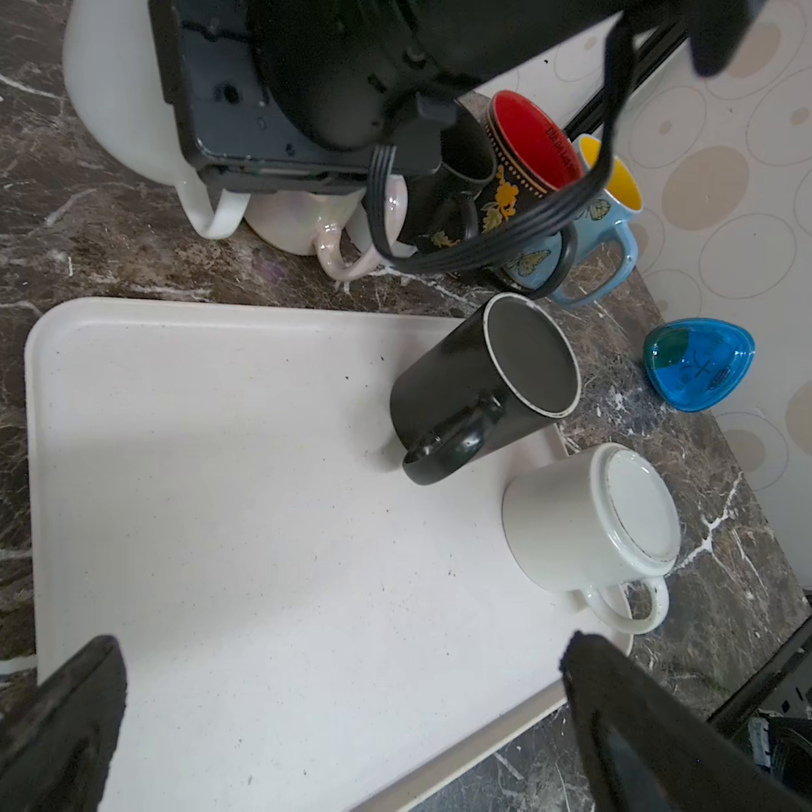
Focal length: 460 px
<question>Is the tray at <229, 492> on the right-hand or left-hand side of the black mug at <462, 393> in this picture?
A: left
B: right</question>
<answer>A</answer>
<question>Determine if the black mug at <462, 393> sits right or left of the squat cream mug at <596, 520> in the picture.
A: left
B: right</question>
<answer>A</answer>
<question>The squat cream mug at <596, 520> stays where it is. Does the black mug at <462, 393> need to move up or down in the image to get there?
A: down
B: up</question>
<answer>A</answer>
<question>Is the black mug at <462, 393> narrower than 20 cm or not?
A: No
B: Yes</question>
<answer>B</answer>
